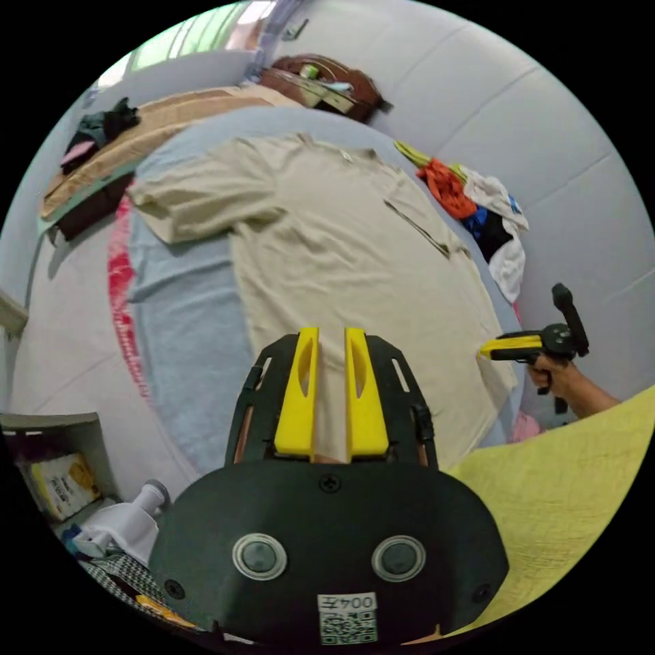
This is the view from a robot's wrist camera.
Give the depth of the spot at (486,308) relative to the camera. 0.464 metres.
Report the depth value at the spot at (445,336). 0.336 metres.
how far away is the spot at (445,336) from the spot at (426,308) 0.069 metres.
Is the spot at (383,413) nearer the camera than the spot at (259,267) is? Yes.
